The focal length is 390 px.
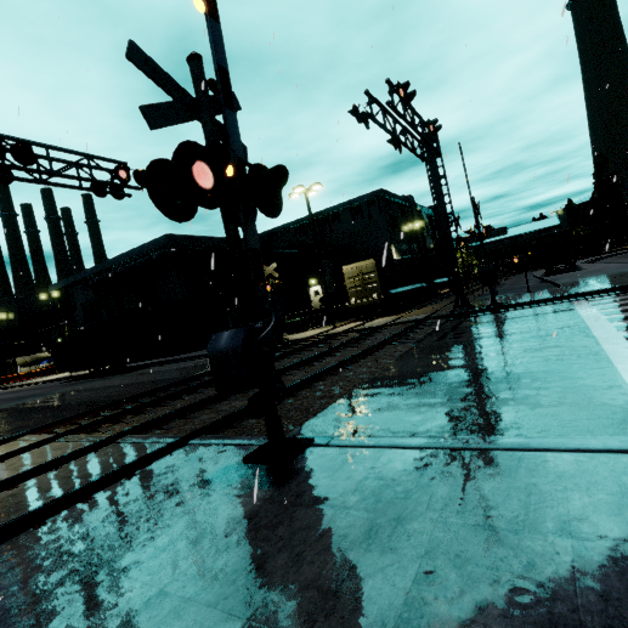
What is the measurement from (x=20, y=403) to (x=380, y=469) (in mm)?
25905

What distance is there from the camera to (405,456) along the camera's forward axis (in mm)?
4164

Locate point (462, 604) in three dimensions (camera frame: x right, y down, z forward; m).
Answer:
(0.80, 1.58, 2.15)

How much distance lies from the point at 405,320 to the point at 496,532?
61.9ft

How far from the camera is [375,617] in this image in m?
2.15

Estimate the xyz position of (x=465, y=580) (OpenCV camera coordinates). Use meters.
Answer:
(0.88, 1.56, 2.32)

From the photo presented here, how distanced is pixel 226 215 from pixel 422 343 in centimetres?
1024

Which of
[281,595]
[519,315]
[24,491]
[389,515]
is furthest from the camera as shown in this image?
[519,315]

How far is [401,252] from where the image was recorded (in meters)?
60.4

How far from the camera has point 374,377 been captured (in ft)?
31.7

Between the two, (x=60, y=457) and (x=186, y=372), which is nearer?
(x=60, y=457)

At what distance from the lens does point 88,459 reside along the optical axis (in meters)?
6.37

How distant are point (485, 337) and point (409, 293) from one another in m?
20.8

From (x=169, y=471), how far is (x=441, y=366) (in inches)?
261

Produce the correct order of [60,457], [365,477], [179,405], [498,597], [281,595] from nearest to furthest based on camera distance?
[498,597]
[281,595]
[365,477]
[60,457]
[179,405]

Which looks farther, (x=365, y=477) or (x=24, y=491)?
(x=24, y=491)

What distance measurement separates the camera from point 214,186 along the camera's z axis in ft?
14.3

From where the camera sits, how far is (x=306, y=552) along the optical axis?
2837 millimetres

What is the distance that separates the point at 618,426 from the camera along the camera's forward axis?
14.8 feet

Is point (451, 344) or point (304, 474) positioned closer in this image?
point (304, 474)

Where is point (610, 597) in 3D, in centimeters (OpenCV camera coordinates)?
(149, 144, 205)

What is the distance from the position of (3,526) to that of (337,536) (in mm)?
3651

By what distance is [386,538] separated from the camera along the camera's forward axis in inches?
111
